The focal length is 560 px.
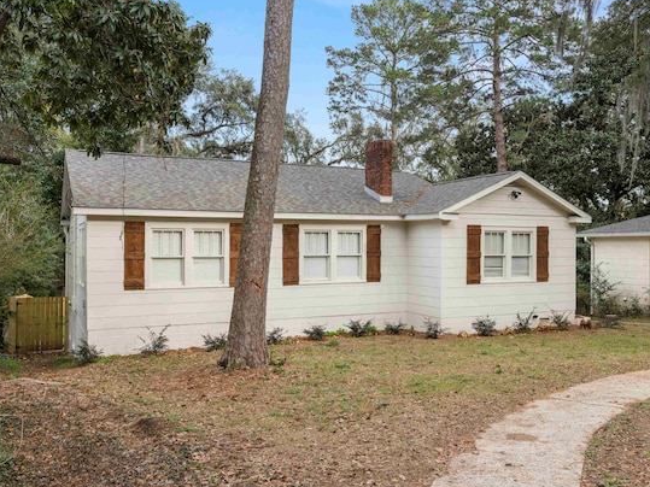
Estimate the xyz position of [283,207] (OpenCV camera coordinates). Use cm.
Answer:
(-87, -76, 1203)

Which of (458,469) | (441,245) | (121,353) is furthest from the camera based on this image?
(441,245)

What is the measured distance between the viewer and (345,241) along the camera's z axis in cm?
1289

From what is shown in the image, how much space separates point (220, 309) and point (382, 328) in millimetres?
3936

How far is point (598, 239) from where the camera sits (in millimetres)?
18676

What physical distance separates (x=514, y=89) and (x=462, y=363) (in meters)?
18.5

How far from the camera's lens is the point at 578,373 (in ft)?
27.4

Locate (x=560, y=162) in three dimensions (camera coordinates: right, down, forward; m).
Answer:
(9.48, -3.28, 22.37)

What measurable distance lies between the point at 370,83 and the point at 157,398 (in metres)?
25.5

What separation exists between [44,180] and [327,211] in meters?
9.43

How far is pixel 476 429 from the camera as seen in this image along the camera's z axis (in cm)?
557

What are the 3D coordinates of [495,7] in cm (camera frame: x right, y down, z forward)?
(695, -963, 2276)

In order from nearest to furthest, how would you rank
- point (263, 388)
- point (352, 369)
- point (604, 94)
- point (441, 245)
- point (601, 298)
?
point (263, 388) < point (352, 369) < point (441, 245) < point (601, 298) < point (604, 94)

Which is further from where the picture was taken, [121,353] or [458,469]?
[121,353]

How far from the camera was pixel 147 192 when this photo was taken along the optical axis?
37.1 ft

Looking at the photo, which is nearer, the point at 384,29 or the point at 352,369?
the point at 352,369

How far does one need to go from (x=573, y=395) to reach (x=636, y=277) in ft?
40.5

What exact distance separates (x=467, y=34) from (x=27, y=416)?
22.4 meters

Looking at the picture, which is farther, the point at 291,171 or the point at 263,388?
the point at 291,171

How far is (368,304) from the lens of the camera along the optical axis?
42.8ft

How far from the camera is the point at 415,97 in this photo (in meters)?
25.5

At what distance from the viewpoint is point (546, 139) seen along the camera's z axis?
23.0m

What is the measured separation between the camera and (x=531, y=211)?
1345 centimetres
